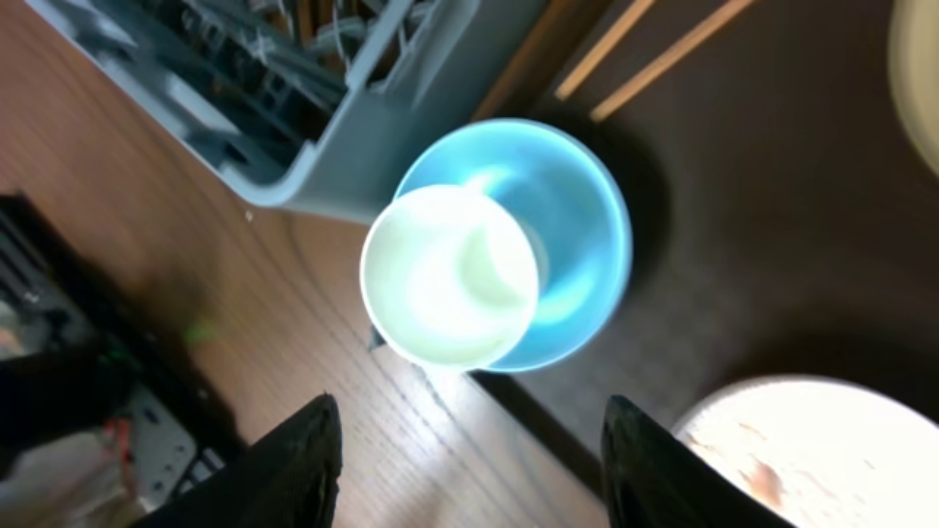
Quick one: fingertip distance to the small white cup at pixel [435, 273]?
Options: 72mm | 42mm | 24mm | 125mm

125mm

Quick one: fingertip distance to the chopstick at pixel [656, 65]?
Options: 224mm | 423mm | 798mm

224mm

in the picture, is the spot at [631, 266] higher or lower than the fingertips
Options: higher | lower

higher

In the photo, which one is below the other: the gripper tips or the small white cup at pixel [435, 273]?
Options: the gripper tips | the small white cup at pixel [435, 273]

the gripper tips

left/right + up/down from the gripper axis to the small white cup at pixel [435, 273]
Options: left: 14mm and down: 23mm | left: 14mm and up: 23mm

left: 14mm and down: 23mm

